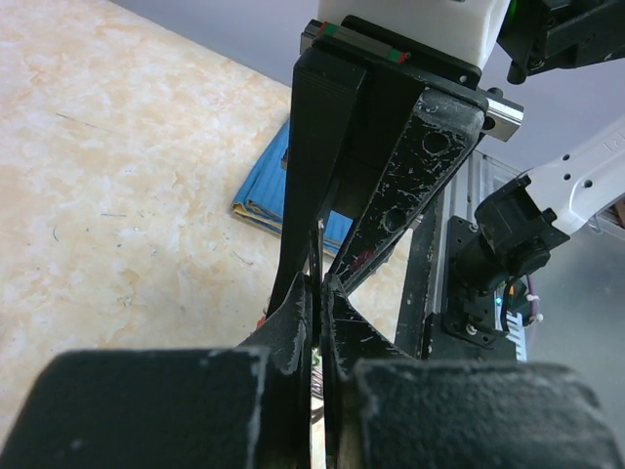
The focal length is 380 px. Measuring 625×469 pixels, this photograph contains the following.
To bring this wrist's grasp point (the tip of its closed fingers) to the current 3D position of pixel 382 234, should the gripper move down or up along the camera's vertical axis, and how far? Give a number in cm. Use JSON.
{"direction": "up", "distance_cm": 2.0}

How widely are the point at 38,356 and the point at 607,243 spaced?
83.1 cm

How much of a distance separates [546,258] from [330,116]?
353 mm

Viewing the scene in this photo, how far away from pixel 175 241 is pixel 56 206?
122mm

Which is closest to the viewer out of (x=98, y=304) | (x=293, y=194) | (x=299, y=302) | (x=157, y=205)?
(x=299, y=302)

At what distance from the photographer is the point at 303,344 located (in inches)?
3.22

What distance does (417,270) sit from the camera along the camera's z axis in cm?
51.4

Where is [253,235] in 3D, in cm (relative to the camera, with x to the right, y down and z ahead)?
(-7.4, 0.1, 44.1)

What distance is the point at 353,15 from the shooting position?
12.9cm

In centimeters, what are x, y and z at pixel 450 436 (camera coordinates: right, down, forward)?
(1.0, 1.6, 2.9)

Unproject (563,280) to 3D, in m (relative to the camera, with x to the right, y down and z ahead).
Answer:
(0.373, 0.069, 0.571)

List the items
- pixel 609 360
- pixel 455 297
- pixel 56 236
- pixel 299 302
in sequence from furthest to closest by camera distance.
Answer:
pixel 609 360
pixel 455 297
pixel 56 236
pixel 299 302

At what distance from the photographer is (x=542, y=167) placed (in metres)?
0.385

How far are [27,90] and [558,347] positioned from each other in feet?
2.421

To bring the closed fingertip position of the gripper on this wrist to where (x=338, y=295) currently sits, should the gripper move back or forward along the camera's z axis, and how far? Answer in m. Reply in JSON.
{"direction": "back", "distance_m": 0.032}

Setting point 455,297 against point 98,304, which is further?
point 455,297

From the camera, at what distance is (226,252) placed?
1.365ft

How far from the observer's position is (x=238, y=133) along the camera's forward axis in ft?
1.758

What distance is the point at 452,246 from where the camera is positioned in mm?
525

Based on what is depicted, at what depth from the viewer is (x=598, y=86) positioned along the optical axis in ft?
1.911

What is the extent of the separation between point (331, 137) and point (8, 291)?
1.119ft

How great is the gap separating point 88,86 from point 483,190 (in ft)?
2.019

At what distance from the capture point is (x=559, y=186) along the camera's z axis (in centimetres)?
36.8

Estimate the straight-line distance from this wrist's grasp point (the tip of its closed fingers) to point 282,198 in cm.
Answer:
31.6

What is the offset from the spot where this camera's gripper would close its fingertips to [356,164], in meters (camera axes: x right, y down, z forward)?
(0.015, -0.047, 0.004)

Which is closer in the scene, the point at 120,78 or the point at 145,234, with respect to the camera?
the point at 145,234

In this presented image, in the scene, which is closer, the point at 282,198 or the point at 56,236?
the point at 56,236
